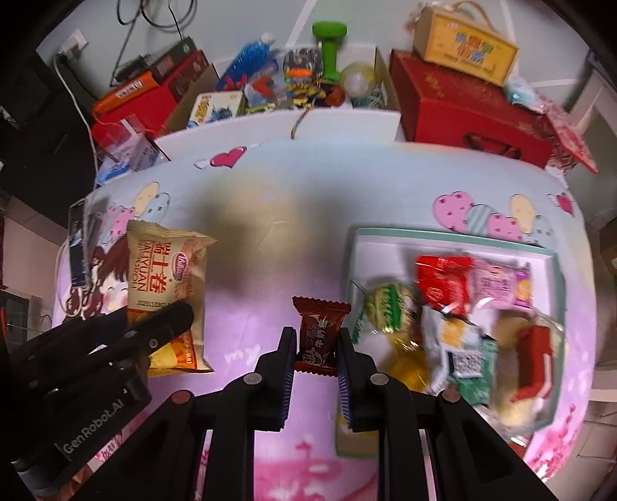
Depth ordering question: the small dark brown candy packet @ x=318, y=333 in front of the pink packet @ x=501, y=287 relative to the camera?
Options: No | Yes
Yes

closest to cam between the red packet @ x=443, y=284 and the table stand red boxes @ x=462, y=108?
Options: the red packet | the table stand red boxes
the red packet

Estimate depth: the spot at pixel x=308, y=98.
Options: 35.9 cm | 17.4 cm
35.9 cm

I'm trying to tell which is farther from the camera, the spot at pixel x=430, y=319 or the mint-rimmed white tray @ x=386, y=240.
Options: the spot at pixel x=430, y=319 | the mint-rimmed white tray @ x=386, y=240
the mint-rimmed white tray @ x=386, y=240

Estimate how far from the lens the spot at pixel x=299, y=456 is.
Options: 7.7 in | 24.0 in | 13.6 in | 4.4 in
7.7 in

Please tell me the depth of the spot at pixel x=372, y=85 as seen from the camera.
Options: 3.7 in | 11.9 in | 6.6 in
11.9 in

